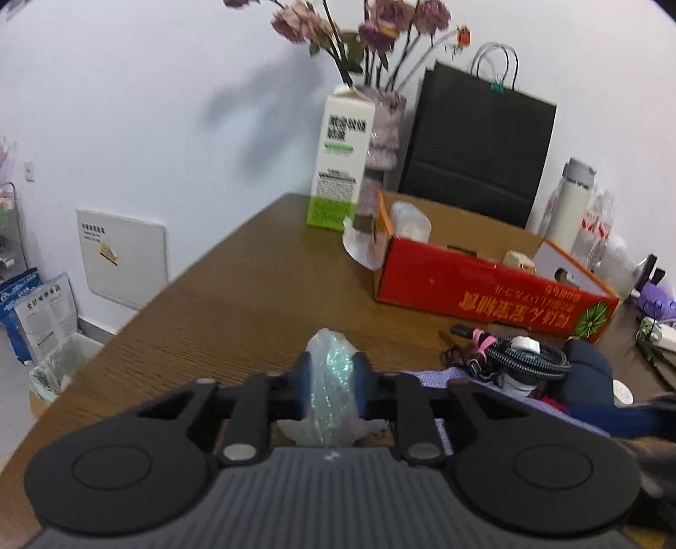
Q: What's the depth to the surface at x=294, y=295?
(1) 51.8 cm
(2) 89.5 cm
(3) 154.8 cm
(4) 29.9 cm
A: 4
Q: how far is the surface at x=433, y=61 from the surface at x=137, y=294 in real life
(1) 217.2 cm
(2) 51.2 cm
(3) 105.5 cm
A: 3
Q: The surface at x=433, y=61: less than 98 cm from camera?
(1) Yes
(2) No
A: 1
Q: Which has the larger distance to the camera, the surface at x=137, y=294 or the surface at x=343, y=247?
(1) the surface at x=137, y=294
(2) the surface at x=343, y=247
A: 1
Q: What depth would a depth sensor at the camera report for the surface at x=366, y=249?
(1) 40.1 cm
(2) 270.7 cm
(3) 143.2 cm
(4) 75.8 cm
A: 1
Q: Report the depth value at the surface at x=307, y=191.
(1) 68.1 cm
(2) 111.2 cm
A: 1
